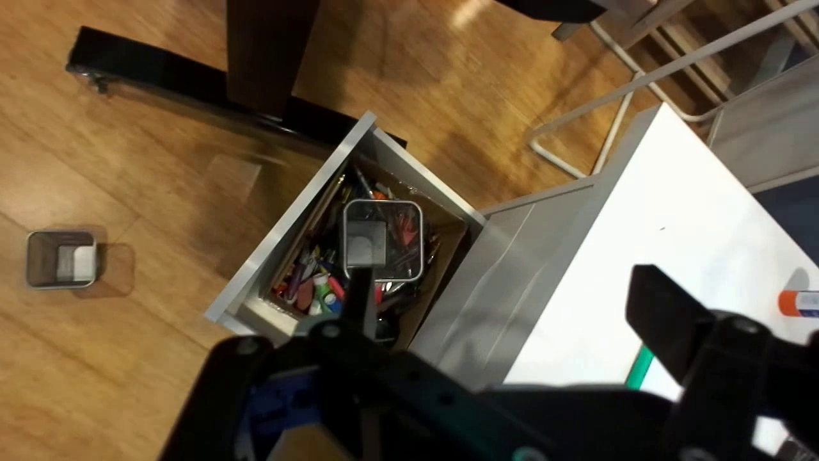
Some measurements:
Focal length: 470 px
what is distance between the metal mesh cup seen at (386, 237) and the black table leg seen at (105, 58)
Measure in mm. 613 mm
